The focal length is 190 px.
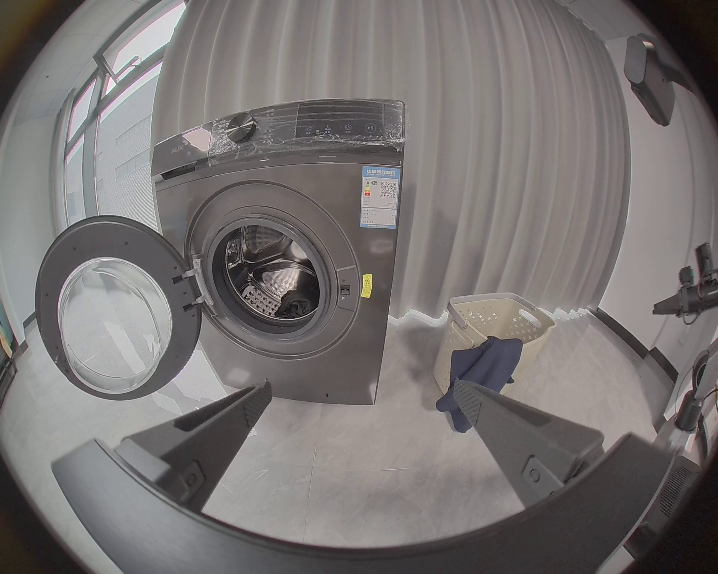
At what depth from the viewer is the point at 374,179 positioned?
312 mm

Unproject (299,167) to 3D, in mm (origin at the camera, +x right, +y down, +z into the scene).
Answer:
(-104, -210, 304)

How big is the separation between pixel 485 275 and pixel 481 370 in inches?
28.16

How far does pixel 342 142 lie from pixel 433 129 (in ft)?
2.369

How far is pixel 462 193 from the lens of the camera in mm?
778

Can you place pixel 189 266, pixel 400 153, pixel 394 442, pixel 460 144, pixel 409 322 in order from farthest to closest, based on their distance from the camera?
pixel 409 322 → pixel 460 144 → pixel 394 442 → pixel 189 266 → pixel 400 153

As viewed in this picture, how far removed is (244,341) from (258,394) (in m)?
0.513

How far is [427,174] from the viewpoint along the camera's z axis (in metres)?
0.779

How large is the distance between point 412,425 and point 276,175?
0.789 meters

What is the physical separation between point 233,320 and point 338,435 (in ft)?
1.561

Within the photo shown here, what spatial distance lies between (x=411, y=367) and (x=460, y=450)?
1.277 feet

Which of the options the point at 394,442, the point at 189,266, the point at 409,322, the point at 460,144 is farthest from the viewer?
the point at 409,322

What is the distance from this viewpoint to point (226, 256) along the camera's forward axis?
18.27 inches

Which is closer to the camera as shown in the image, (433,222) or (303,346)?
(303,346)

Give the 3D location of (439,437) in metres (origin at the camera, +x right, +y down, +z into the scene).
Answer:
(0.263, 0.495, 0.503)

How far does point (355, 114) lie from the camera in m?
0.260

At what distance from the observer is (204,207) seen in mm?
338

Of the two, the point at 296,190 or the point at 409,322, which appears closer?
the point at 296,190

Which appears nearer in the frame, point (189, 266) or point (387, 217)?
point (387, 217)

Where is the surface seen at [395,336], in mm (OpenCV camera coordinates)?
(193, 259, 980)

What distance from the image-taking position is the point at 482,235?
34.56 inches

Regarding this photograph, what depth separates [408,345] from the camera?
0.921m

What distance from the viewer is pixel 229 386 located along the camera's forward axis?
0.618 m
